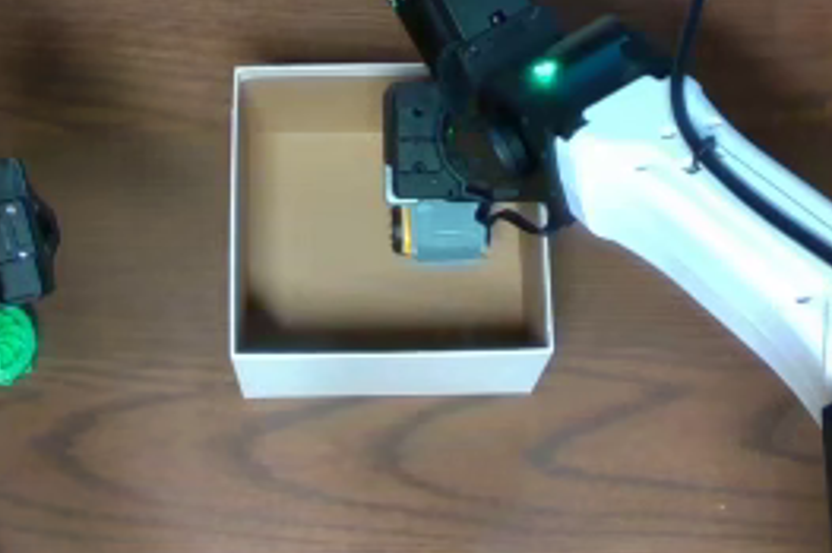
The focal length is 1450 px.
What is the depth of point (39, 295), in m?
0.640
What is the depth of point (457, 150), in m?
0.751
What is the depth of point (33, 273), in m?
0.640
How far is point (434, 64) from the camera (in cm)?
70.6
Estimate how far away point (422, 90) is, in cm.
79.6
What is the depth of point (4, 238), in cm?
64.3
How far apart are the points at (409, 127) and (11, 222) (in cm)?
24.7
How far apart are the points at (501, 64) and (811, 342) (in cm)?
23.0
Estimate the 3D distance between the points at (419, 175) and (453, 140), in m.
0.047
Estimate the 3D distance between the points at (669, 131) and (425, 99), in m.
0.234
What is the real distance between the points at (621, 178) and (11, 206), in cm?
26.5
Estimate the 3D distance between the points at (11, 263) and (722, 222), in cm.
30.6
